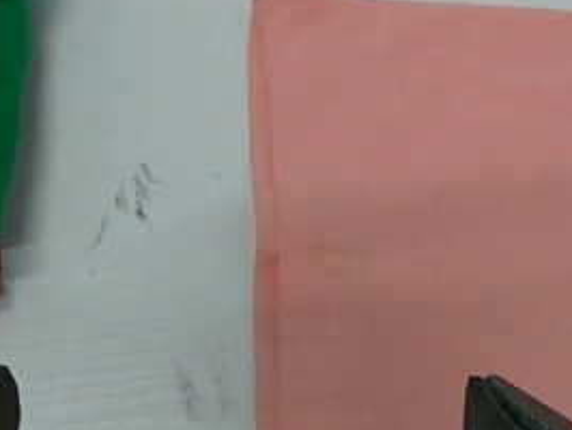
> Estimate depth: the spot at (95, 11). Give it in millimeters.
~388 millimeters
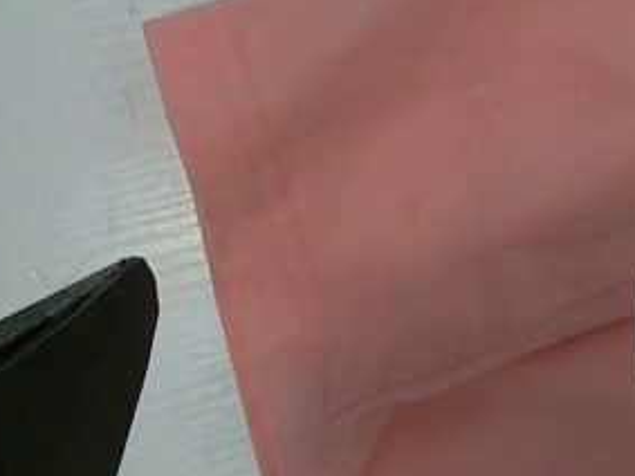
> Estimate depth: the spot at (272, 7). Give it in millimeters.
~254 millimeters
